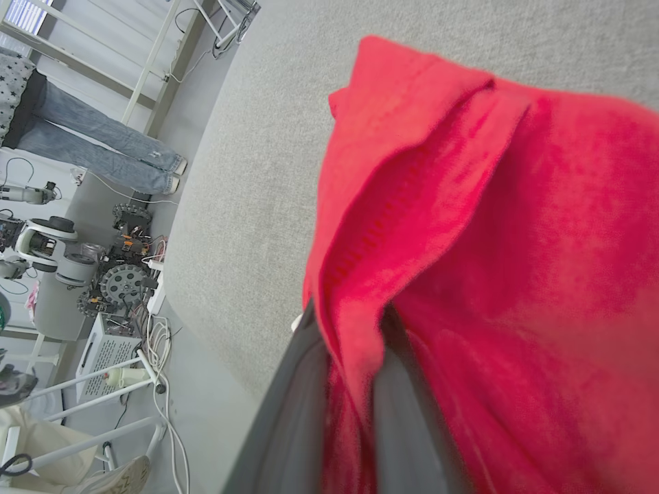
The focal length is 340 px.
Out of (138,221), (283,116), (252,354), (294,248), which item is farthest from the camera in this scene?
(138,221)

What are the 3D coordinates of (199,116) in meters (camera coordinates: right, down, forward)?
(-0.783, -0.784, 2.030)

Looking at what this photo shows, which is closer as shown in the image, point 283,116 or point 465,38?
point 465,38

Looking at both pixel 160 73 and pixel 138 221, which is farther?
pixel 160 73

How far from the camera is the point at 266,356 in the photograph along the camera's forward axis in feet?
0.828

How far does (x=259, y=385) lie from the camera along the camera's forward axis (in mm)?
255

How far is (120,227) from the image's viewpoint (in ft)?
6.659

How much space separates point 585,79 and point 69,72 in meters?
3.058

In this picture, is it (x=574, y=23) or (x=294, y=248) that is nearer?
(x=574, y=23)

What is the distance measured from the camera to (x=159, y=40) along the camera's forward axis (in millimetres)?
2465

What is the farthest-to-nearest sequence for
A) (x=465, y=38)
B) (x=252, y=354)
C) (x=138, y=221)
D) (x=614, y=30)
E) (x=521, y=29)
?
(x=138, y=221)
(x=252, y=354)
(x=465, y=38)
(x=521, y=29)
(x=614, y=30)

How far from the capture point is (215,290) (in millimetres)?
341

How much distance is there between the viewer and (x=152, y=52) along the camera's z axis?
2476 mm

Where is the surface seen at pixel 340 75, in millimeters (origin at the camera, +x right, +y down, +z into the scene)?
(8, -128, 250)

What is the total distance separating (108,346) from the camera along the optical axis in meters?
1.429

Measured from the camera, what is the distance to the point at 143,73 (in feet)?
8.196

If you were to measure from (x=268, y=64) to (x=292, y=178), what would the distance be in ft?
0.626

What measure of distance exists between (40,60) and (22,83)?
3.465 feet

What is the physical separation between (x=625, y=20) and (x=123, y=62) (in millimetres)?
3071

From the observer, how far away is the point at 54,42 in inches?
85.07

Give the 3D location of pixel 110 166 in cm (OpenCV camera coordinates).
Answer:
(-117.7, -43.5, 181.6)

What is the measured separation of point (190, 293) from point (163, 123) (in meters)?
2.838

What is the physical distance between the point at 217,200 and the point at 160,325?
1.382m
